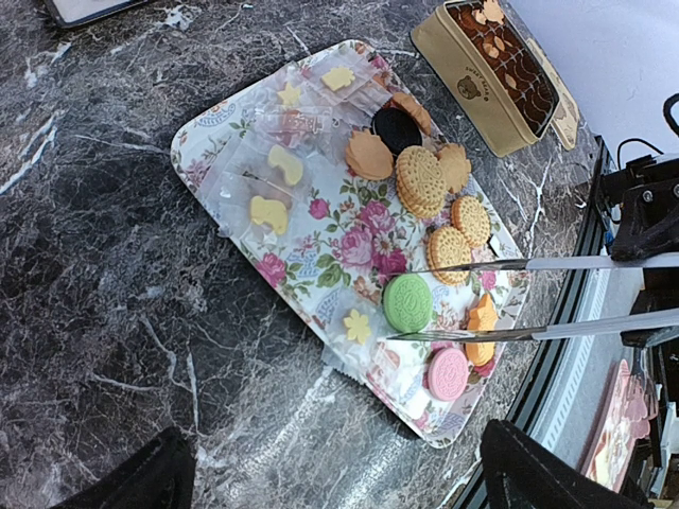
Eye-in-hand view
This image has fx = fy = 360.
Q1. If this photo were printed on thin paper and viewed from the printed side, on which side would the tin located at (467, 89) be: right or left?
A1. right

Q2. Counting everything to the gripper's left as seen by the camera, is the green cookie located at (408, 302) one of the things counted?
A2. no

Q3. Would a sideways shift to the camera's left take the gripper away from or toward the green cookie located at (408, 302)?
A3. away from

